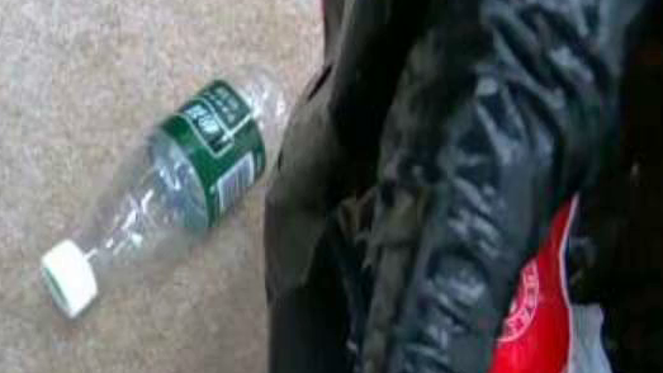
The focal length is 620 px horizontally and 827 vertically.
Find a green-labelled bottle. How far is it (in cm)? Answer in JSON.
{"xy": [175, 182], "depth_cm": 38.6}
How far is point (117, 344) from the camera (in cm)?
39.0
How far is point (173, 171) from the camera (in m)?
0.385
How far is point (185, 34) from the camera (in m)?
0.494
